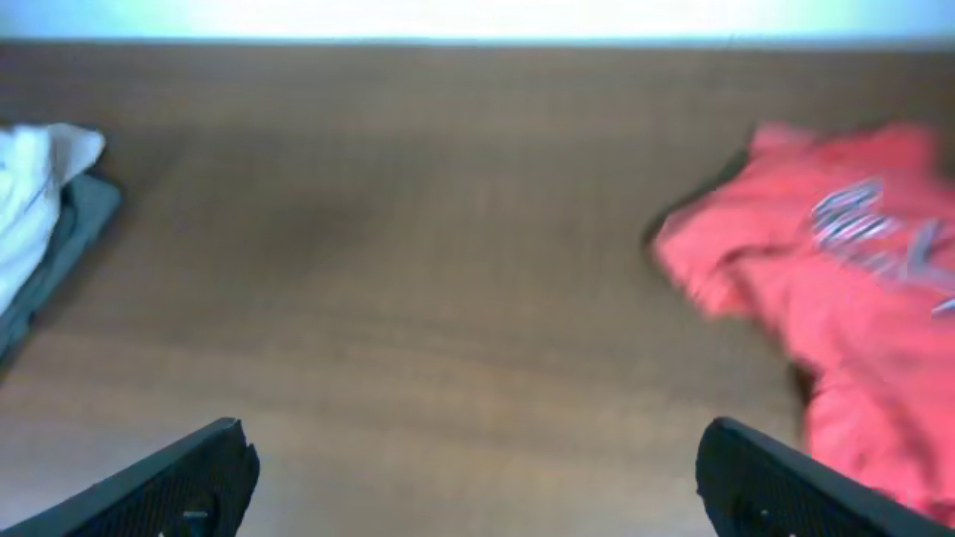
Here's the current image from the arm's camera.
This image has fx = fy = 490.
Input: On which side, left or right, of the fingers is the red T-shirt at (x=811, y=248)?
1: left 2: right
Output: 2
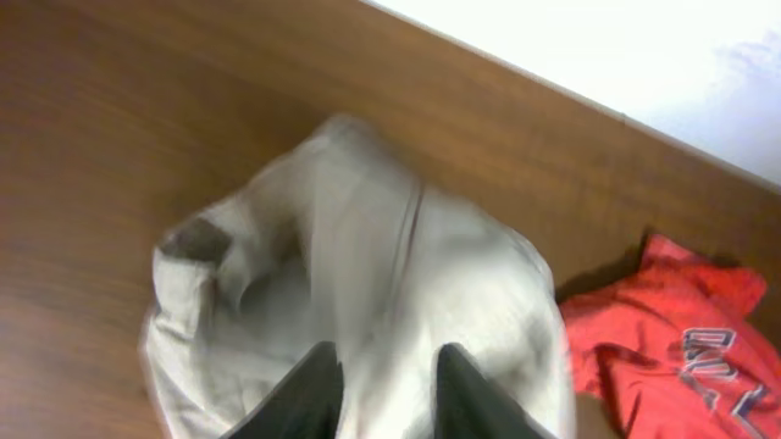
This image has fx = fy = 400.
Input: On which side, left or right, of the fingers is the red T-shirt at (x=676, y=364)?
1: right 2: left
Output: 1
